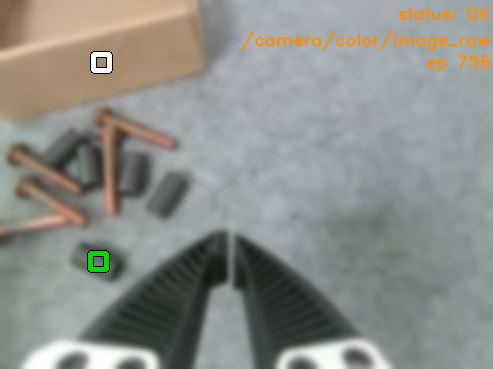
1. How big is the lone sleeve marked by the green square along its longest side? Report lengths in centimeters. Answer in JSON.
{"result_cm": 3.5}
